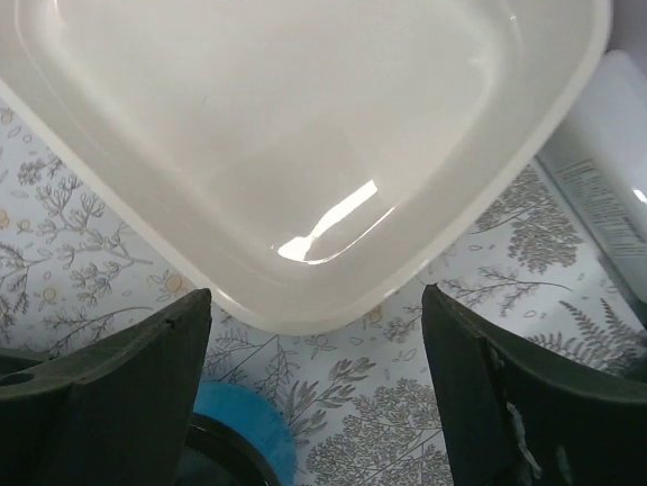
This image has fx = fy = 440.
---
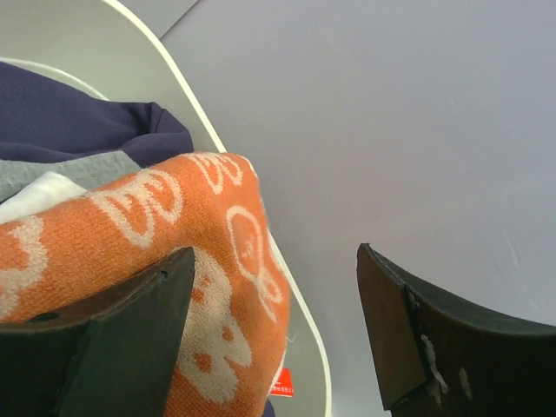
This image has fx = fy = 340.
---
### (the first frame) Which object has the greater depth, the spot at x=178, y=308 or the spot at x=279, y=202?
Seen from the camera, of the spot at x=178, y=308 and the spot at x=279, y=202 the further one is the spot at x=279, y=202.

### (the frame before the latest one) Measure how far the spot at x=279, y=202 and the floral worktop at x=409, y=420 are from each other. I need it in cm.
The straight-line distance between the spot at x=279, y=202 and the floral worktop at x=409, y=420 is 17.6 centimeters.

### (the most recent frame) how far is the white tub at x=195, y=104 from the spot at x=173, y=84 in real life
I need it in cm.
Measured in 3D, the distance from the spot at x=173, y=84 to the white tub at x=195, y=104 is 2.1 centimeters.

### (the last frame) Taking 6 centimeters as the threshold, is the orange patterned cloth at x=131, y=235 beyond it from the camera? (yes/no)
Yes

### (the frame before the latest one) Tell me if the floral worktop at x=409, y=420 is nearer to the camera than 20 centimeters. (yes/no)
No

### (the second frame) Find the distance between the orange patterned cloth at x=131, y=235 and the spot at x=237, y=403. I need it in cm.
The actual distance between the orange patterned cloth at x=131, y=235 and the spot at x=237, y=403 is close to 7.3 centimeters.

